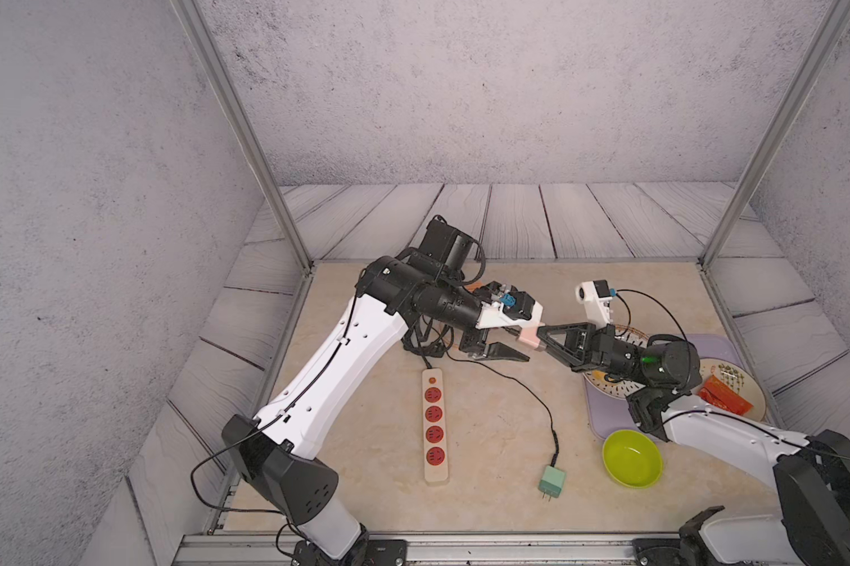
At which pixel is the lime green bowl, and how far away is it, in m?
(633, 460), 0.866 m
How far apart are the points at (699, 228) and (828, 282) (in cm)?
38.9
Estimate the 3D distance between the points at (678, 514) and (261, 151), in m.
1.178
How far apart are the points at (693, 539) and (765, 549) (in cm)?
13.4
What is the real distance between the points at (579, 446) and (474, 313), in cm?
46.6
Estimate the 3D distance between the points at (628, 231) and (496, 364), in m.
0.539
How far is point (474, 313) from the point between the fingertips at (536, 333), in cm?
11.2
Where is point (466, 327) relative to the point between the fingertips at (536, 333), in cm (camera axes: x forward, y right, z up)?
-4.6, -10.4, 1.2
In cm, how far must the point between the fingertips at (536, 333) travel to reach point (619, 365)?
13.5
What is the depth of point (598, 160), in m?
1.028
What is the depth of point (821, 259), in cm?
85.7
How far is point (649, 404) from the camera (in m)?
0.630
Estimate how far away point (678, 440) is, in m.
0.608
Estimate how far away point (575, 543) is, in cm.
77.7
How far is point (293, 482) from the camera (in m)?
0.416
